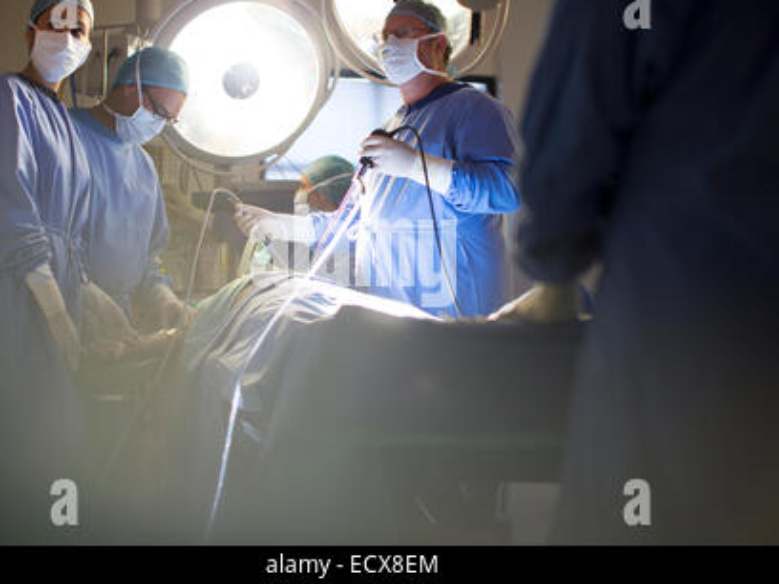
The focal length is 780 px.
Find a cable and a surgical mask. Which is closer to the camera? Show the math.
Cable: at (251, 355), depth ≈ 187.1 cm
Surgical mask: at (403, 60), depth ≈ 239.5 cm
Comparison: 187.1 < 239.5
Closer to the camera: cable
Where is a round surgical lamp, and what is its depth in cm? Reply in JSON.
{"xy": [245, 73], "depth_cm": 250.0}
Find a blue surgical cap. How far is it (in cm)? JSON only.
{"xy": [155, 69], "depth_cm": 229.0}
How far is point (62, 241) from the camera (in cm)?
198.3
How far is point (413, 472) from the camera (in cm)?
154.6
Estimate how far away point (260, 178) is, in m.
3.016
